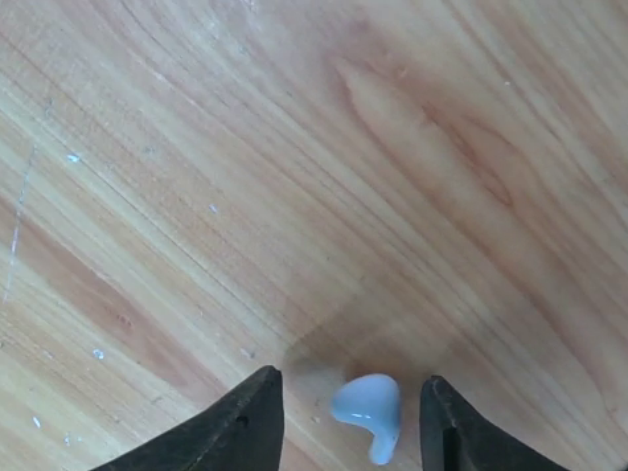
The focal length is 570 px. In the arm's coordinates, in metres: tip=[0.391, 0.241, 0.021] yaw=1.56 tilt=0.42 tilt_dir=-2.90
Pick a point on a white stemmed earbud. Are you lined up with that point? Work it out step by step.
White stemmed earbud: pixel (368, 400)
Spot straight below the gripper: (351, 375)
Gap right in the picture ≈ 0.004 m
Gap up in the picture ≈ -0.006 m
Picture right, in the arm's axes = (cos(yaw), sin(yaw)) = (cos(1.56), sin(1.56)) = (0.011, 1.000)
Picture up, in the arm's axes = (-sin(yaw), cos(yaw)) = (-1.000, 0.011)
Move = gap right × picture right + gap up × picture up = 0.004 × (0.011, 1.000) + (-0.006) × (-1.000, 0.011) = (0.006, 0.004) m
New position = tip + move = (0.391, 0.241) + (0.006, 0.004) = (0.397, 0.245) m
Length of the move = √(0.006² + 0.004²) = 0.007 m
Lined up (within 0.02 m)? 0.007 < 0.02, so yes
